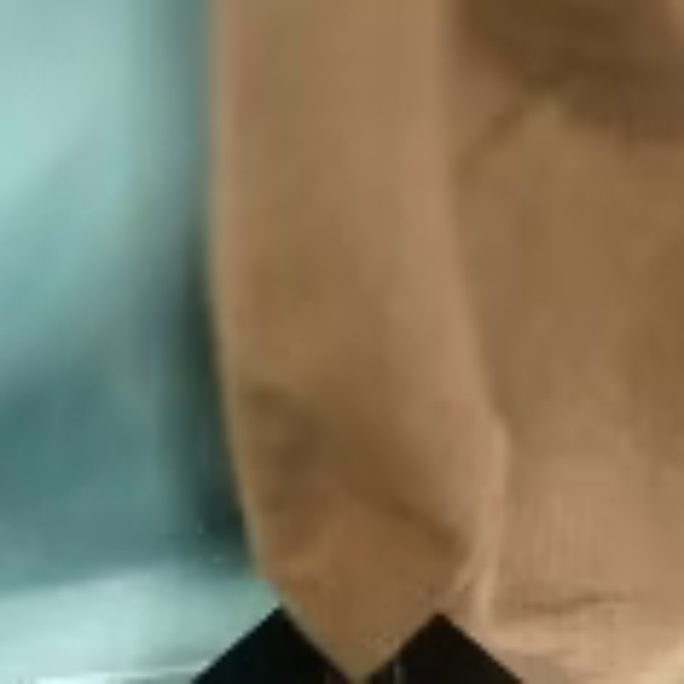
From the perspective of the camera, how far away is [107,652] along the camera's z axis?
159 millimetres

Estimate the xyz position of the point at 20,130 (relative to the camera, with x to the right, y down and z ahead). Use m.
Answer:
(-0.026, -0.017, 0.116)

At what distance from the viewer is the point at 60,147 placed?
11.9cm

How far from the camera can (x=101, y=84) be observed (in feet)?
0.39

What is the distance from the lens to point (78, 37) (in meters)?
0.11

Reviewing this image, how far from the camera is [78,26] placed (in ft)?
0.37

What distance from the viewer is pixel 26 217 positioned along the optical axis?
4.78 inches

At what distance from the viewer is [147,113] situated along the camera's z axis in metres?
0.12

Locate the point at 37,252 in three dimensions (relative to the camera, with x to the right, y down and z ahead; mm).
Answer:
(-27, -8, 124)

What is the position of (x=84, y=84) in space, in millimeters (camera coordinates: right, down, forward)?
(-21, -21, 117)

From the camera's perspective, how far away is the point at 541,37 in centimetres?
13.7

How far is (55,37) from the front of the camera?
11.3cm
